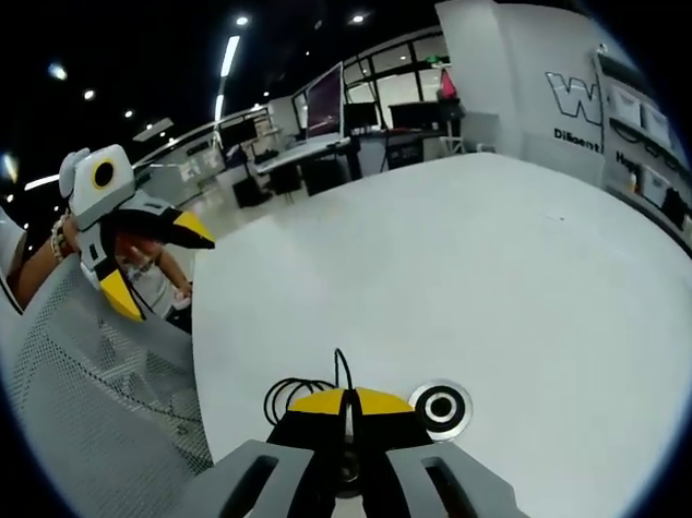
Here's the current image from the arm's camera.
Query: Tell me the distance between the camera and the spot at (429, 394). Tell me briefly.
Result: 0.117 m or so.
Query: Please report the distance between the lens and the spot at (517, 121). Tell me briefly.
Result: The depth is 1.323 m.
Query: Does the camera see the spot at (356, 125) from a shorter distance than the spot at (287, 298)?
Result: no
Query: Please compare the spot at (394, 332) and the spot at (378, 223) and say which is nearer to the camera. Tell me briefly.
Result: The spot at (394, 332) is nearer.
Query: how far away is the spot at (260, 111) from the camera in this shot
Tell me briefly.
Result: I'd estimate 3.928 m.
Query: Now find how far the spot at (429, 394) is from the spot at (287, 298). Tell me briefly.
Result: Somewhere around 0.181 m.
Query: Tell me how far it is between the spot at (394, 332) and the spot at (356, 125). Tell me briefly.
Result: That's roughly 2.600 m.
